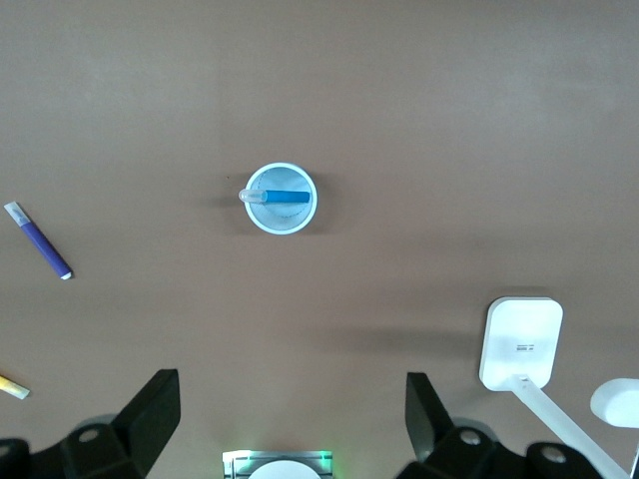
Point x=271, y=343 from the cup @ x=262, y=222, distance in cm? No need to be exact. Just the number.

24

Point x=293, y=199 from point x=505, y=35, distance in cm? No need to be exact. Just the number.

37

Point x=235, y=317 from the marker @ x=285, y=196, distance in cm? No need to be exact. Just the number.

23

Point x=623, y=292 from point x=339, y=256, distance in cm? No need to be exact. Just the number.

48

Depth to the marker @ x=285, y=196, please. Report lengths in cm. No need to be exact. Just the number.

53

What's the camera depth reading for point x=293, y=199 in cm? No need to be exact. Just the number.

54

